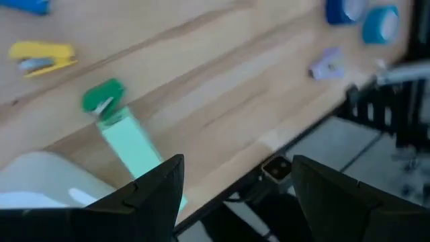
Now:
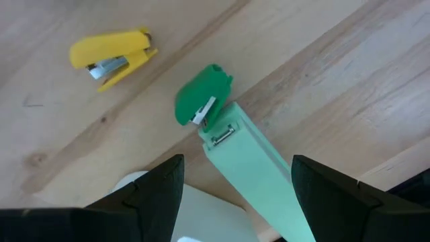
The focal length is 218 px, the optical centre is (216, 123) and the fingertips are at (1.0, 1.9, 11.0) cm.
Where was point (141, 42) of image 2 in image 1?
[68, 52]
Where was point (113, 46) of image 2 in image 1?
[48, 49]
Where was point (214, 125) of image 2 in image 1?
[109, 118]
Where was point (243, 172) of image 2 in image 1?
[126, 144]
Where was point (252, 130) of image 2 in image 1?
[134, 120]
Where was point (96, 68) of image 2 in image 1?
[28, 60]
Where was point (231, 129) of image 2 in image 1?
[121, 117]
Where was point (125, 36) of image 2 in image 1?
[57, 46]
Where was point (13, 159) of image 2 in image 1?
out of view
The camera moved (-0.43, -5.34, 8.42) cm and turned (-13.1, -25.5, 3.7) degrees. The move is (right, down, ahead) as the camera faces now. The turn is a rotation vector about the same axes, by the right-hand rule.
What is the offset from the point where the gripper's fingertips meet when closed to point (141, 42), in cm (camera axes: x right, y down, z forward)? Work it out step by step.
In image 1: (68, 52)
Lens distortion: small, but the point shifts too little to triangulate reliably
Depth ≈ 10.5 cm
Right of the camera = (x - centre x) * depth / focal length = (141 - 216) * 10.5 / 218 = -3.6 cm
Down from the camera = (y - centre y) * depth / focal length = (42 - 123) * 10.5 / 218 = -3.9 cm
From the fingertips = (right, down, depth) - fingertips = (-3.6, -3.9, 10.5) - (1.0, 1.9, 11.0) = (-4.6, -5.8, -0.5) cm
Between the fingers? no
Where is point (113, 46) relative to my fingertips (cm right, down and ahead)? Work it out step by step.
In image 1: (48, 49)
Lens distortion: small
Without the rotation = (48, 49) rotated by (13.1, 25.5, -3.7) degrees = (156, 17)
Disparity in x = 156 - 113 = 43 px
Pixels from centre = 156 - 216 = -60 px
Depth = (focal length * move right - pixels from centre * move ahead) / disparity = (218 * (-0.43) - (-60) * 8.42) / 43 = (-93.74 - (-505.2)) / 43 = 411.46 / 43 = 9.6 cm
Right of the camera = (x - centre x) * depth / focal length = (113 - 216) * 9.6 / 218 = -4.5 cm
Down from the camera = (y - centre y) * depth / focal length = (46 - 123) * 9.6 / 218 = -3.4 cm
From the fingertips = (right, down, depth) - fingertips = (-4.5, -3.4, 9.6) - (1.0, 1.9, 11.0) = (-5.5, -5.3, -1.4) cm
Between the fingers? no
